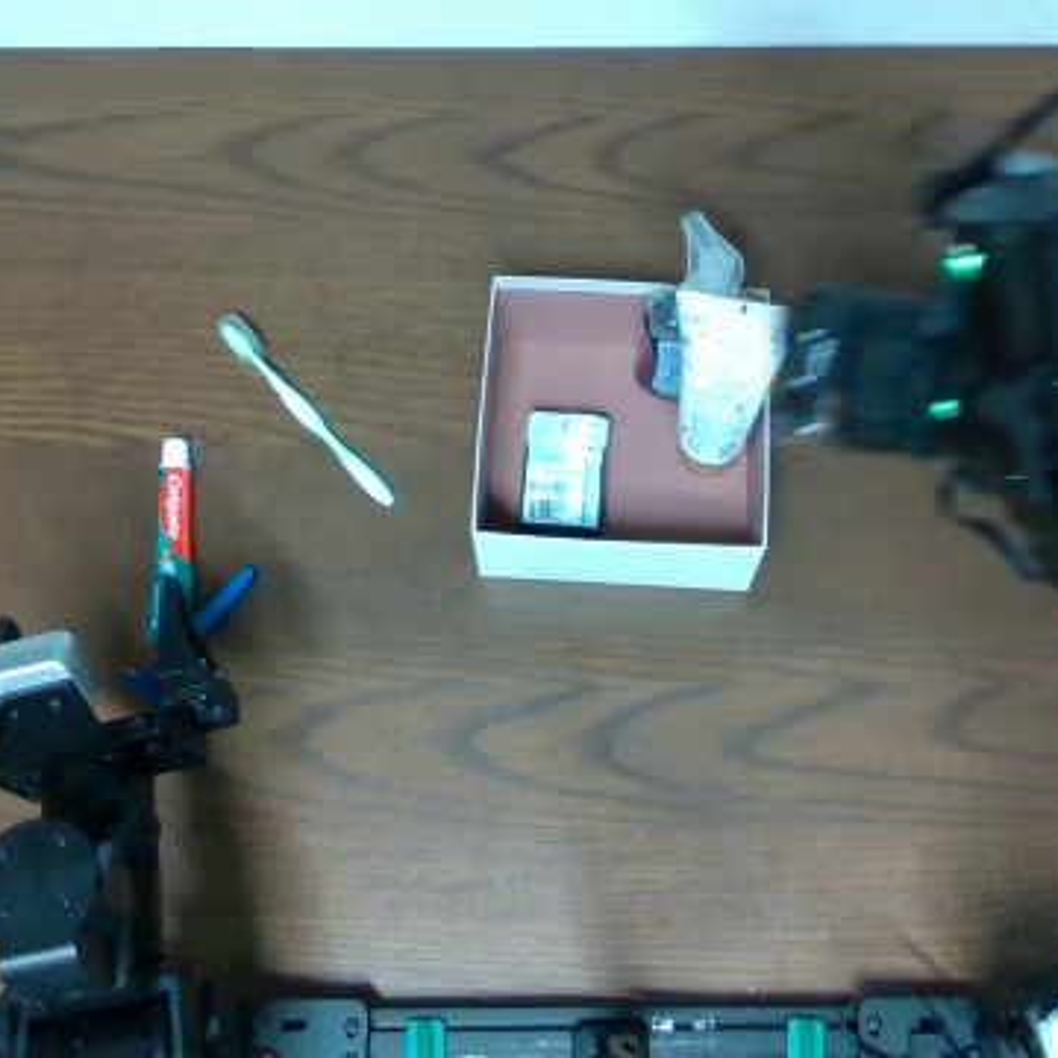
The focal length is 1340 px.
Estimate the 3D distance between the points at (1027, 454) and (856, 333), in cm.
11.5
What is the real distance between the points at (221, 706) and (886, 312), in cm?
40.3
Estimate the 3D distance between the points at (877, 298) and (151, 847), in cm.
44.8
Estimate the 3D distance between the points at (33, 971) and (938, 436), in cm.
44.6
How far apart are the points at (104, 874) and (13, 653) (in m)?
0.203
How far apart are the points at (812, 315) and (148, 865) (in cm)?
42.4
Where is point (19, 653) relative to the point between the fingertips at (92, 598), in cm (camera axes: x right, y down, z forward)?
-4.1, 3.1, -0.2
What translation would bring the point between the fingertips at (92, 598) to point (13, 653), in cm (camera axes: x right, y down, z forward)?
-4.4, 3.1, -0.3
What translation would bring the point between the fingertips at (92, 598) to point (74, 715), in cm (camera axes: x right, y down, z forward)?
1.1, 5.8, -6.3
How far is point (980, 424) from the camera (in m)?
0.520
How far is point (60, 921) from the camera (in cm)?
58.4
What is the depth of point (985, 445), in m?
0.516
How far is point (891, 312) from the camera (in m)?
0.571
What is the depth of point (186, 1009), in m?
0.659
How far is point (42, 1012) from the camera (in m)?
0.650
